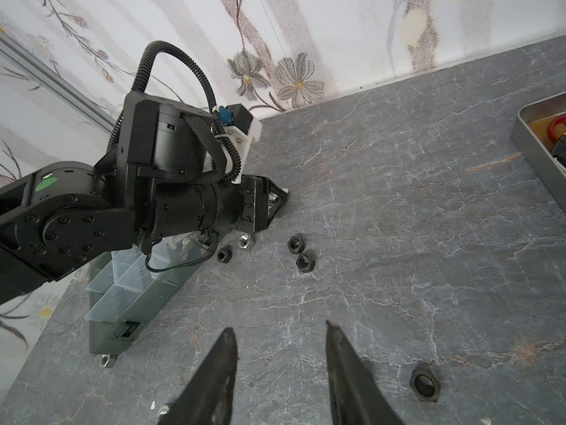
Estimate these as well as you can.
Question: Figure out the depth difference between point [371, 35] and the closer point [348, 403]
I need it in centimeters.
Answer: 30.7 centimetres

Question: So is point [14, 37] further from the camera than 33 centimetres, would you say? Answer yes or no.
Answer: yes

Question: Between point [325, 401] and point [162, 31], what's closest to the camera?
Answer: point [325, 401]

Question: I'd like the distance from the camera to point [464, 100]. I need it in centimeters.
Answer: 31.4 centimetres

